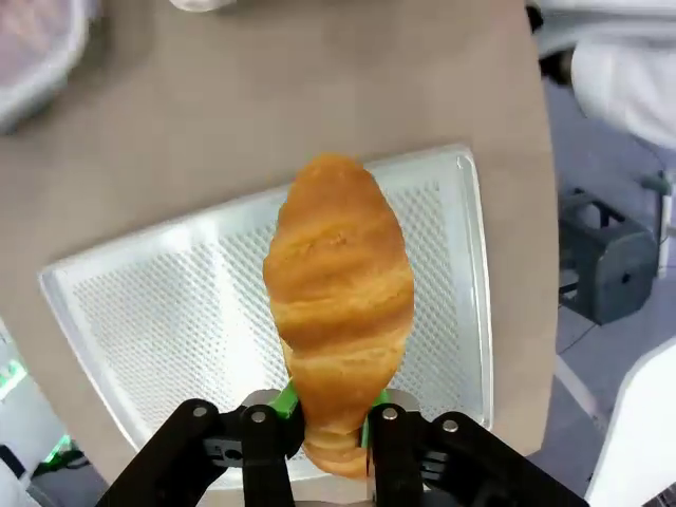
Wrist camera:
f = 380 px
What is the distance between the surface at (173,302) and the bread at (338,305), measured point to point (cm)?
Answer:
25.9
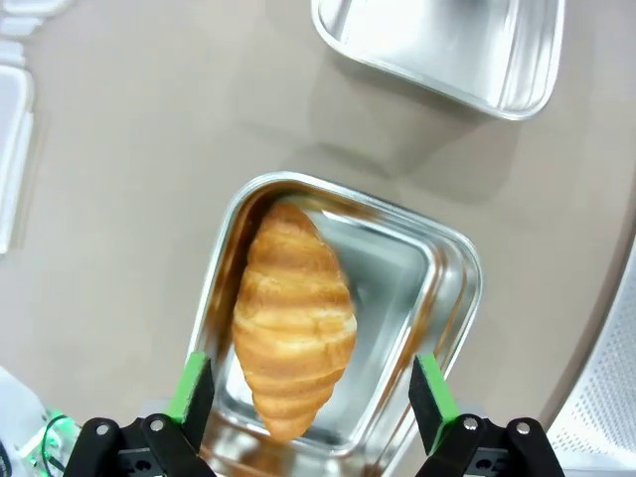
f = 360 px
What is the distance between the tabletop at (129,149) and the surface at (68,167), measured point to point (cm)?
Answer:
6.1
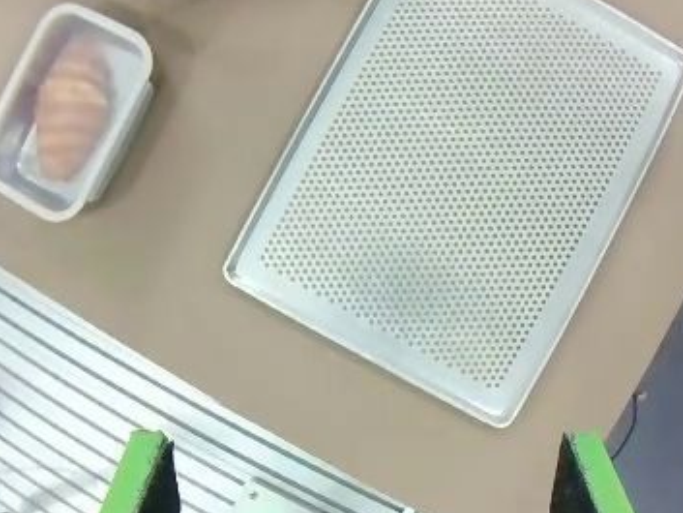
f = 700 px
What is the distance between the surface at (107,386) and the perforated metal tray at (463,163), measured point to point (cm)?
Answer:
50.2
